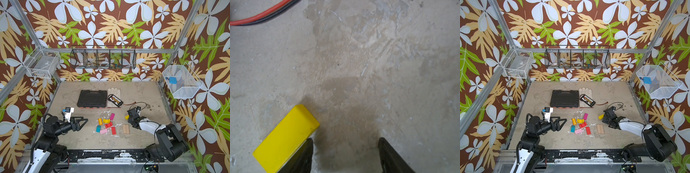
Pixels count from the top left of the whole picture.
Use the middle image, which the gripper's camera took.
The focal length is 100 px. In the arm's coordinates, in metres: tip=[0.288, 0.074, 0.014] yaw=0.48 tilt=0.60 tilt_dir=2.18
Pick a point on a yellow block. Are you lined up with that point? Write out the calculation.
Yellow block: at (287, 140)
Spot straight below the gripper: (344, 141)
Offset right in the image ≈ -0.051 m
Offset up in the image ≈ 0.006 m
Image right, in the arm's axes = (cos(yaw), sin(yaw)) = (cos(0.48), sin(0.48)) = (0.887, 0.462)
Image up, in the arm's axes = (-sin(yaw), cos(yaw)) = (-0.462, 0.887)
Move = offset right × image right + offset up × image up = -0.051 × (0.887, 0.462) + 0.006 × (-0.462, 0.887) = (-0.048, -0.018) m
Goal = tip + move = (0.288, 0.074) + (-0.048, -0.018) = (0.240, 0.056) m
Length of the move = √((-0.048)² + (-0.018)²) = 0.051 m
Lined up (within 0.02 m)? 0.051 ≥ 0.02, so no
